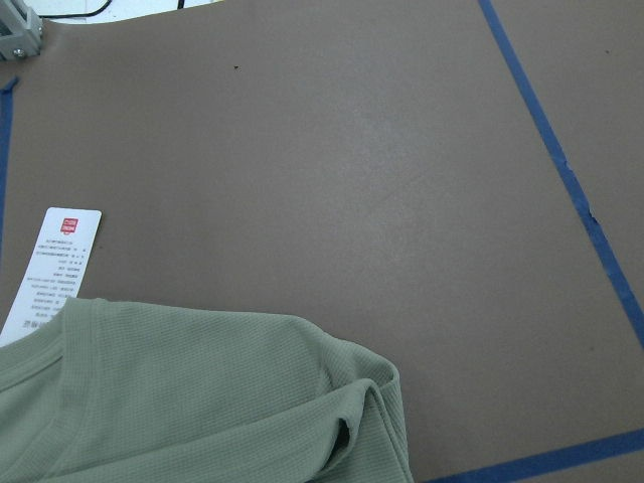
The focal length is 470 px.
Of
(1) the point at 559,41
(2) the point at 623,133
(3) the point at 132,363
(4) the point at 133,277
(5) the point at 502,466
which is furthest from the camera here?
(1) the point at 559,41

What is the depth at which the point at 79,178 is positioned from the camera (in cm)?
33.8

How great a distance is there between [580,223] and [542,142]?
0.066m

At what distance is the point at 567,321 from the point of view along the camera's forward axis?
0.282 m

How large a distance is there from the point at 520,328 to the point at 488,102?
0.564ft

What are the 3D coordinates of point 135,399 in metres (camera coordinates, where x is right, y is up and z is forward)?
(-0.110, -0.094, 0.273)

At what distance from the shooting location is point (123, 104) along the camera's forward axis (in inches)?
14.40

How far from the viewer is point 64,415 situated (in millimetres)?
271

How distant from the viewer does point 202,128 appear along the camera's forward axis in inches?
13.89

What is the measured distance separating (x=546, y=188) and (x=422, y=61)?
0.458 feet

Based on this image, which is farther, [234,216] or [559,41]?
[559,41]

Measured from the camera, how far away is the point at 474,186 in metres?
0.322

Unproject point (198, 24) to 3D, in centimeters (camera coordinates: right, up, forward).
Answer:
(-10.6, 18.4, 39.8)

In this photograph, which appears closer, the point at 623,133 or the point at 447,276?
the point at 447,276

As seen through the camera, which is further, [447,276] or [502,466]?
[447,276]

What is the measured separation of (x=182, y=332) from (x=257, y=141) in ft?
0.484

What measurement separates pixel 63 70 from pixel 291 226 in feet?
0.794

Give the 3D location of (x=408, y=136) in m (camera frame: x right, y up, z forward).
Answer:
(0.062, 0.076, 0.341)

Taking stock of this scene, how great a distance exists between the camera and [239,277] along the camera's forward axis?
30.2 cm

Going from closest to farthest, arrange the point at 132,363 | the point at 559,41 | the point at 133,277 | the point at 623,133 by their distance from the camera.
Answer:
the point at 132,363 → the point at 133,277 → the point at 623,133 → the point at 559,41

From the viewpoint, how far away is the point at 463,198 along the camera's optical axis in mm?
318

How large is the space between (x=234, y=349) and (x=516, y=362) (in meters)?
0.168

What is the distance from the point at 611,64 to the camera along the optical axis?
14.15 inches
